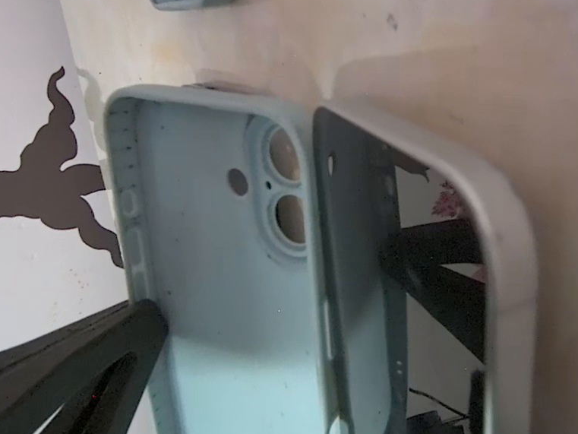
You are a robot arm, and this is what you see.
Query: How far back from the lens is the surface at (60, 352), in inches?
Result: About 6.3in.
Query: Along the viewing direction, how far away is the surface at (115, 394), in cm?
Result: Approximately 17.9cm.
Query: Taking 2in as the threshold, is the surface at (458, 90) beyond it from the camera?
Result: yes
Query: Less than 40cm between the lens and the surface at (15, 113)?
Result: no
